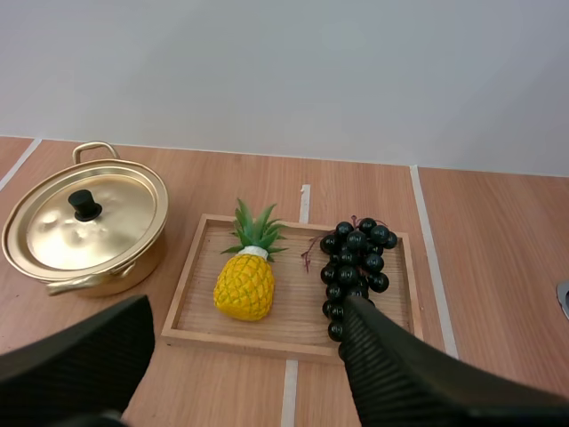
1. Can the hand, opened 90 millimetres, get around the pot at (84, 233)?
Nope.
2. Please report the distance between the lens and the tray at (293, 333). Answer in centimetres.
Roughly 36.4 centimetres.
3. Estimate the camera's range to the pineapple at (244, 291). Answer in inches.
Around 13.1 inches.
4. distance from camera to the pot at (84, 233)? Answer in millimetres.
It's about 359 millimetres away.
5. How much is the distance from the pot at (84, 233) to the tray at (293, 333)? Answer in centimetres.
I'd say 24.3 centimetres.
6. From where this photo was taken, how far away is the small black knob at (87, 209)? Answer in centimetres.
The depth is 36.3 centimetres.
